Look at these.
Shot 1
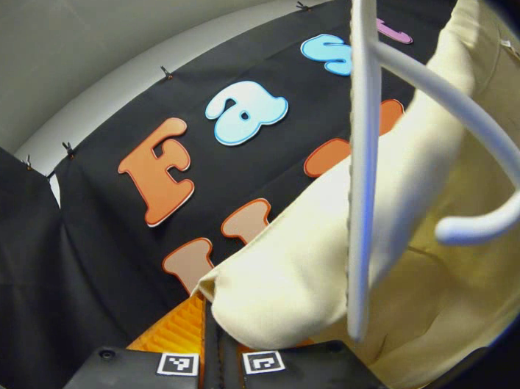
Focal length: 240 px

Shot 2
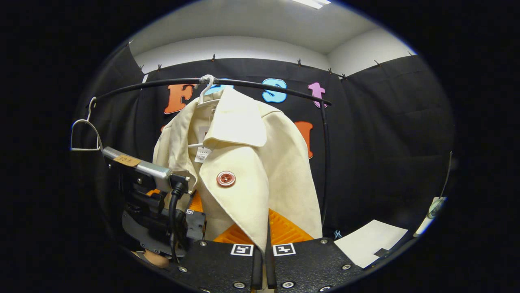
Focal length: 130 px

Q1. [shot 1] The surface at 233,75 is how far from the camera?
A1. 0.719m

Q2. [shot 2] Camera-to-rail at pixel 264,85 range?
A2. 0.327m

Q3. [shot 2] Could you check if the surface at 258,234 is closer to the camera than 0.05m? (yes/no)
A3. No

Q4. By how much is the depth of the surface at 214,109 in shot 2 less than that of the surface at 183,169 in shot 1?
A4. 0.356m

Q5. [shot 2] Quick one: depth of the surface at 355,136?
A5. 1.030m

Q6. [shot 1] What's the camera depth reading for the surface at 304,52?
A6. 0.668m

